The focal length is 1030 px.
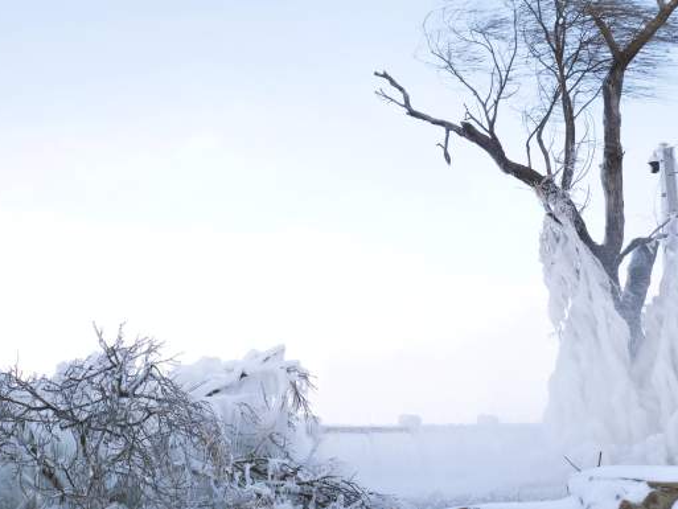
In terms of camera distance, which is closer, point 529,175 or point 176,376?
point 176,376

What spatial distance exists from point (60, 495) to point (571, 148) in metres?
11.0

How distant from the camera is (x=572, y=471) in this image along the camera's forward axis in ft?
43.8

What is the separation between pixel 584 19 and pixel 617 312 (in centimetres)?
557

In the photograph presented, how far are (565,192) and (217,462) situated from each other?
8.41 meters

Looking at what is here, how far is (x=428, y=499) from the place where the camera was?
12.2 meters

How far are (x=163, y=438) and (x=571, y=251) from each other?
7.48 m

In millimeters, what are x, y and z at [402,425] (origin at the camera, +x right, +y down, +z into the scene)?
(908, 2446, 14803)

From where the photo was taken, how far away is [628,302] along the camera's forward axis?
650 inches

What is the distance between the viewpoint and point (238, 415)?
37.4 ft

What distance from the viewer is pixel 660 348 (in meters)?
13.6

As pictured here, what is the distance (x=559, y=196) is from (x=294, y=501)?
7.14 m

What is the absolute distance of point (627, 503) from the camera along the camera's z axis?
23.8 ft

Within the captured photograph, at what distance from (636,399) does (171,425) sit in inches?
276

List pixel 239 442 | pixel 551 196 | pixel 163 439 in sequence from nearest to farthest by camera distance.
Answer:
pixel 163 439 → pixel 239 442 → pixel 551 196

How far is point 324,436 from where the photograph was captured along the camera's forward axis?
12243mm

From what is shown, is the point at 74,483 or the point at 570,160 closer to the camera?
the point at 74,483

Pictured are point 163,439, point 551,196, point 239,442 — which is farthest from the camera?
point 551,196

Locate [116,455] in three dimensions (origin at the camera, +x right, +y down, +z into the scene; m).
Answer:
(-1.92, 1.74, 8.86)

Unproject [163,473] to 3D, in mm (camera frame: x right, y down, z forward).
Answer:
(-1549, 1933, 9024)

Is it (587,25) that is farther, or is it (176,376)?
(587,25)

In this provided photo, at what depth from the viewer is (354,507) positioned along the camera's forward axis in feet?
34.2

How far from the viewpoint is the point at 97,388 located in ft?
29.4
